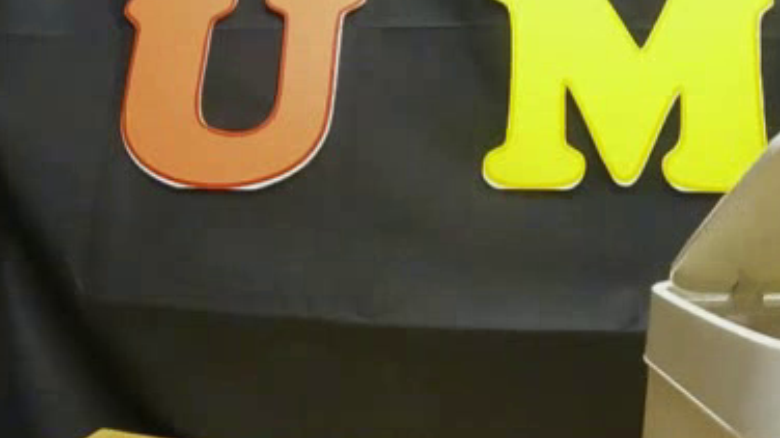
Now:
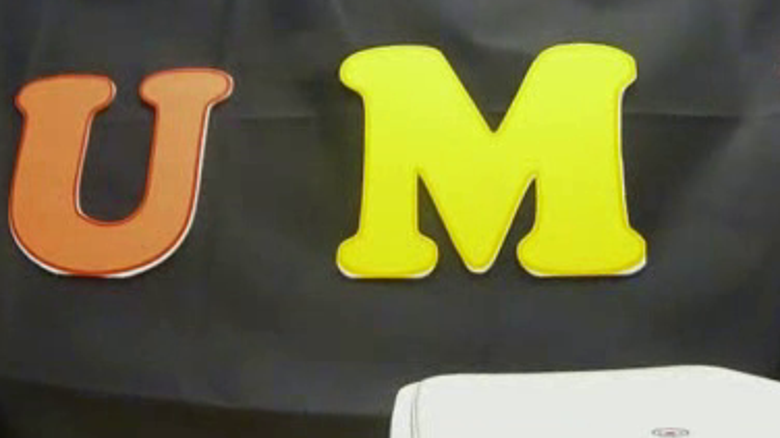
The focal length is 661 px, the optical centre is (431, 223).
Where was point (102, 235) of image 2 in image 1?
[228, 146]
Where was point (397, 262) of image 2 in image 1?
[544, 174]
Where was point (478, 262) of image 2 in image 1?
[624, 176]
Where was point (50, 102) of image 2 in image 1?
[164, 11]
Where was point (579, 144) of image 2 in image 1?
[722, 64]
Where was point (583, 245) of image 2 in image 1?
[726, 162]
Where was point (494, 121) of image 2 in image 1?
[640, 38]
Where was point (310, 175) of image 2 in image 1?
[453, 85]
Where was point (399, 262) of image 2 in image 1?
[546, 174]
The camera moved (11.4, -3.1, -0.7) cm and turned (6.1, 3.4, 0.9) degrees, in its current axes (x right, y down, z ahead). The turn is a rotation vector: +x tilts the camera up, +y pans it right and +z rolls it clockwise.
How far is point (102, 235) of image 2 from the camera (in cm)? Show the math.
Same point in image 1: (228, 146)
Lens distortion: too large to triangulate
Depth ≈ 69.1 cm
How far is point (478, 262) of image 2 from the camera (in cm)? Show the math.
Same point in image 1: (624, 176)
Lens distortion: too large to triangulate
Depth ≈ 68.1 cm
